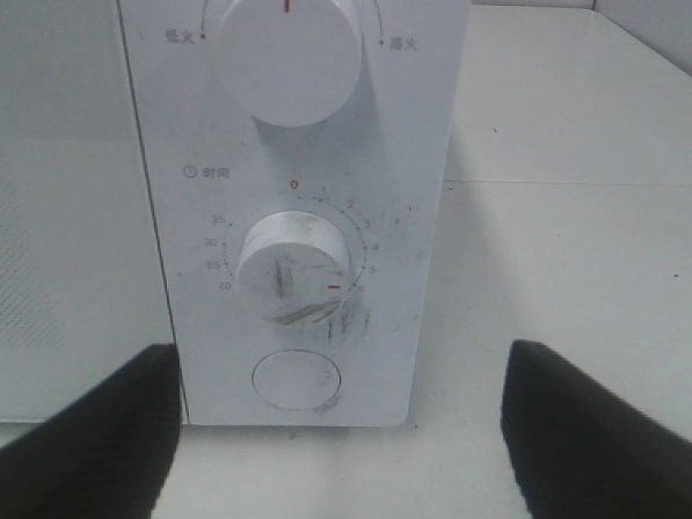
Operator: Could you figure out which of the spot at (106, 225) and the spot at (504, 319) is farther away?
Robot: spot at (504, 319)
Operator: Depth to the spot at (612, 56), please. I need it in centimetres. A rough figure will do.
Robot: 76
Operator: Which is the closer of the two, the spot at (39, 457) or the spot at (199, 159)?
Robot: spot at (39, 457)
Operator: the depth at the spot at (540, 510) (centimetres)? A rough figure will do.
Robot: 11
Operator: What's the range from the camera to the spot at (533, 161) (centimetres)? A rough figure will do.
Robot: 50
